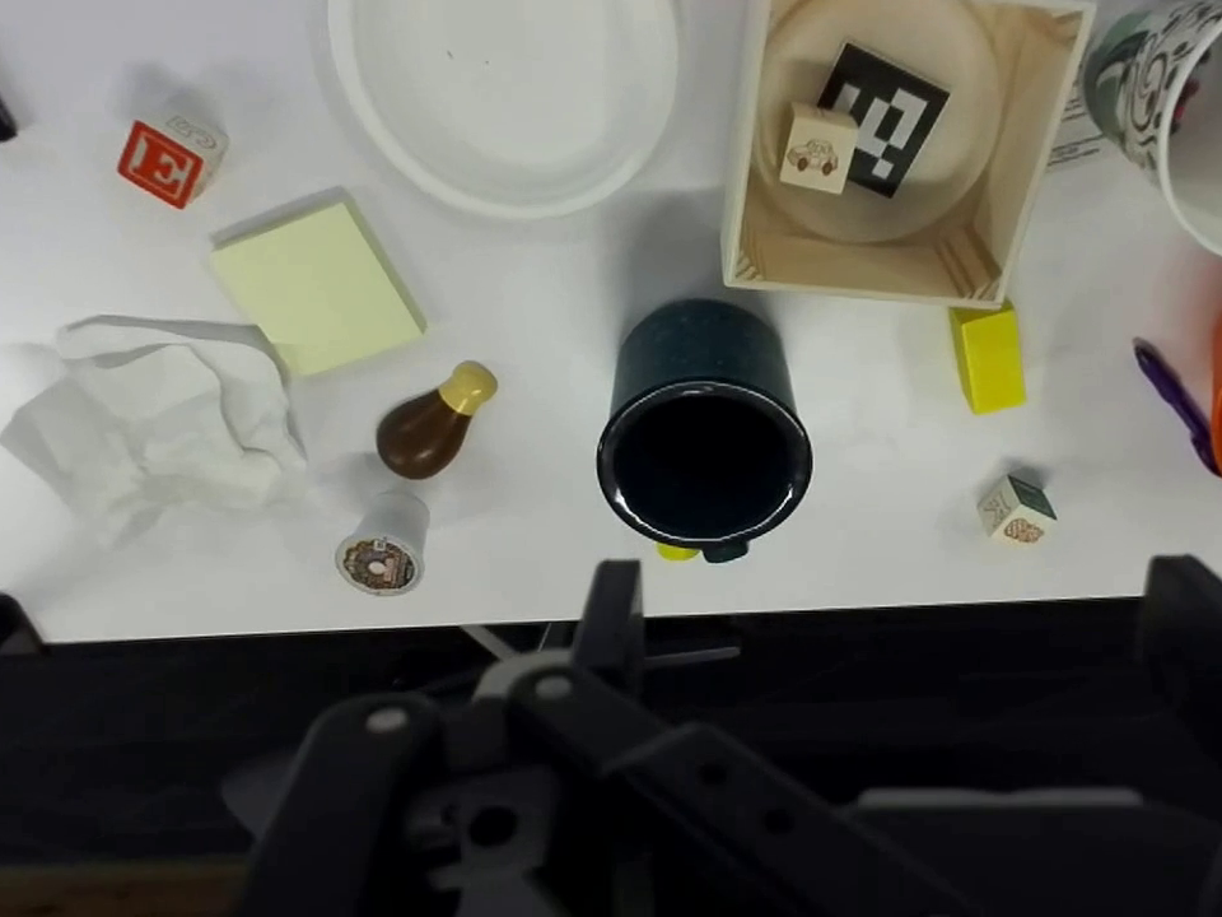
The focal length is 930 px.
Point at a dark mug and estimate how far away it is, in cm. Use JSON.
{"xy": [703, 434], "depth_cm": 50.1}
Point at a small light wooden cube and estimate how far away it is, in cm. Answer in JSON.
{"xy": [817, 148], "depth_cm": 41.6}
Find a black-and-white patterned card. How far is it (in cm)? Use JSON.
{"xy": [892, 121], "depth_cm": 43.5}
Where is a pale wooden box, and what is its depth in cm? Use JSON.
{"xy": [868, 270], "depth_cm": 45.2}
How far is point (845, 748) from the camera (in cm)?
174.1
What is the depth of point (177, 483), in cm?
54.1
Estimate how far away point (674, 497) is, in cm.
47.7
